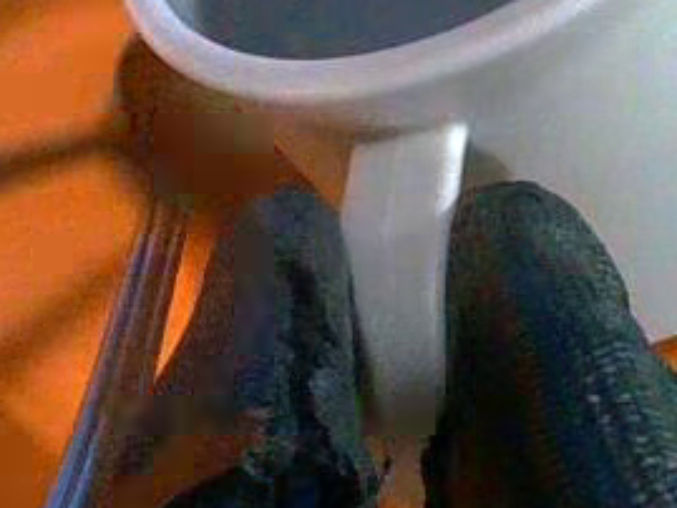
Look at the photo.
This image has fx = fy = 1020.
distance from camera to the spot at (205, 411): 0.067 metres
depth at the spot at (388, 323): 0.083 metres
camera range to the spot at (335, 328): 0.077 metres
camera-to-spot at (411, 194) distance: 0.086 metres
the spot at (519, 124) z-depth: 0.089 metres
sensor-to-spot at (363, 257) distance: 0.085 metres
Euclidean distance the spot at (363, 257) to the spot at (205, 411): 0.023 metres
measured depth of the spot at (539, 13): 0.078 metres
